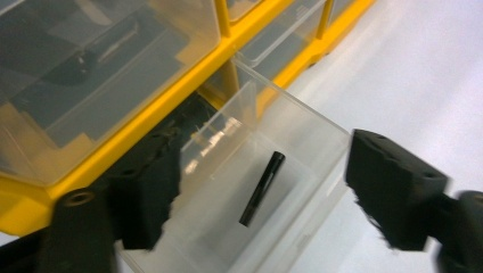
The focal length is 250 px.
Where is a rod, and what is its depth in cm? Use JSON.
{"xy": [262, 188], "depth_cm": 18.2}
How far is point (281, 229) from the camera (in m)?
0.206
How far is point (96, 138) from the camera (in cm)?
11.2
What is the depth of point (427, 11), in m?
0.292
